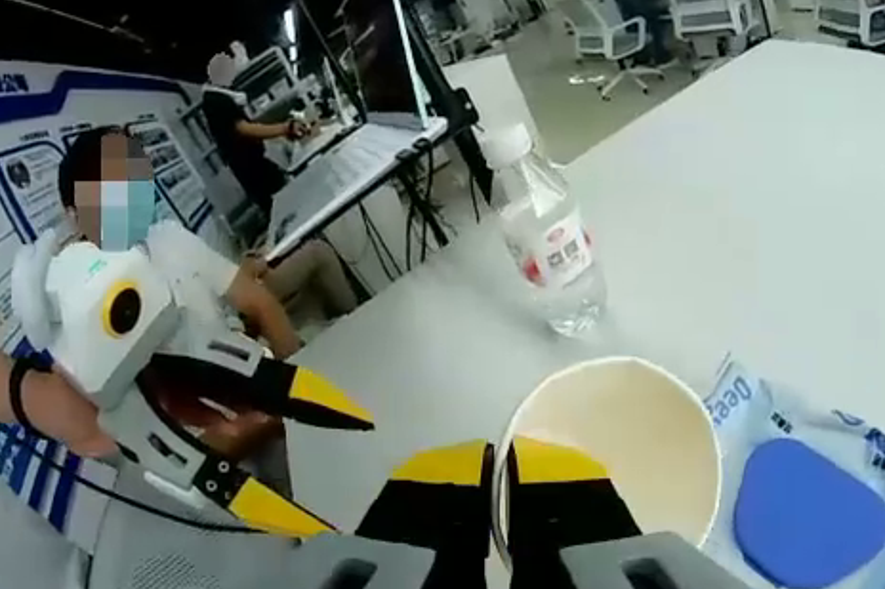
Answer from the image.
If this photo were rotated 180 degrees, which would then sit nearer the top edge, the cup at <615, 408> or the bottle at <548, 241>? Format: JSON Answer: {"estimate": "the cup"}
If a depth image from this camera shows near things brighter, would the cup at <615, 408> appear brighter than the bottle at <548, 241>? Format: JSON Answer: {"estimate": "yes"}
To look directly at the cup at <615, 408>, should a person facing the camera head-on turn right or left? Format: JSON Answer: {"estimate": "left"}
If the bottle at <548, 241> gets picked up only if it is not closer to the camera than the cup at <615, 408>, does the bottle at <548, 241> get picked up? Format: JSON Answer: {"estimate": "yes"}
